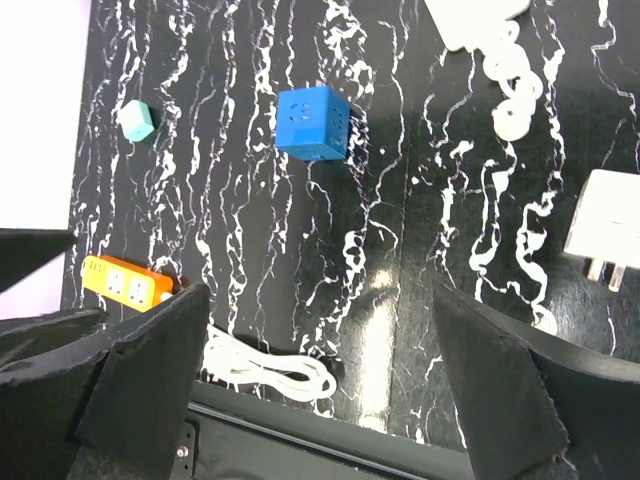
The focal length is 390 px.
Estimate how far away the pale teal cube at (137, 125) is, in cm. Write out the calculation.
Real span ≈ 5.6 cm
Edge pixels: (129, 102), (142, 140)
Span in the image = sqrt((142 - 129)^2 + (140 - 102)^2) = 40 px
Distance = focal length * real span / span in the image = 390 * 5.6 / 40 = 54.6 cm
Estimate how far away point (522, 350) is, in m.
0.084
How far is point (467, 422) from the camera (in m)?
0.114
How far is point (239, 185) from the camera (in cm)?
50.1
